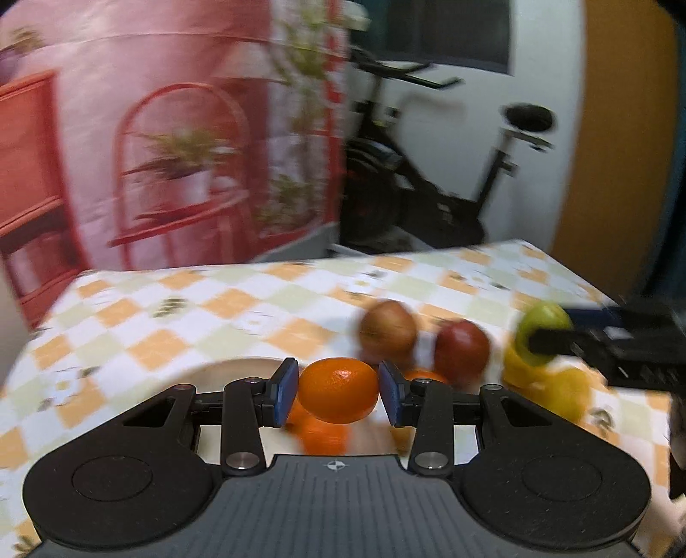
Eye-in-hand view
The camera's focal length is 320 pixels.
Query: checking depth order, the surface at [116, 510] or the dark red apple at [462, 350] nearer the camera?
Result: surface at [116, 510]
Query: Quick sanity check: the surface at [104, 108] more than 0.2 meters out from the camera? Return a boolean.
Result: true
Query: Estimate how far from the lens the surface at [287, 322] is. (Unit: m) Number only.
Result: 0.354
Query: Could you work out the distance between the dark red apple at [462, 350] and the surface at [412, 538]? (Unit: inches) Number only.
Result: 9.1
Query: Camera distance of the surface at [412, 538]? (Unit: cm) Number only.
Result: 4.0
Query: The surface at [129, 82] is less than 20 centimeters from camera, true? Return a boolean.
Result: false
